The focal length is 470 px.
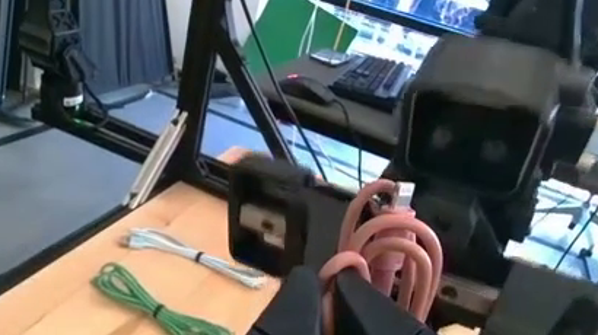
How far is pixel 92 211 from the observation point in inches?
74.60

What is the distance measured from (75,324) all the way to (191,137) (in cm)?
31.5

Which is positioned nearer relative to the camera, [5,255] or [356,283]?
[356,283]

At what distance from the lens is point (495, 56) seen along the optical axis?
0.169 metres

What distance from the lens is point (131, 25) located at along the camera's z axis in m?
2.969

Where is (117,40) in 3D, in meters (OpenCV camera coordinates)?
(-1.101, -0.768, 2.885)

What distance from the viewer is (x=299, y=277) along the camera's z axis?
0.317 ft

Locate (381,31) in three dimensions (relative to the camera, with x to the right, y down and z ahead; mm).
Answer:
(570, -941, 3391)

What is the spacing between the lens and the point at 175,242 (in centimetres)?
55.9

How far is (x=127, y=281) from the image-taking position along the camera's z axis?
1.528 feet

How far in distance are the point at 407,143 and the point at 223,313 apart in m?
0.362

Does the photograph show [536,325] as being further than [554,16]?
No

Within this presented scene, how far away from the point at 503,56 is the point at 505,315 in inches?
3.53

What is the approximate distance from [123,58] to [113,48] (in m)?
0.117

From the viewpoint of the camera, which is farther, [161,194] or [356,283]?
[161,194]

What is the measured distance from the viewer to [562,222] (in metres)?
3.075

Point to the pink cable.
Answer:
[393, 254]

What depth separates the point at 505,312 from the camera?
6.34 inches
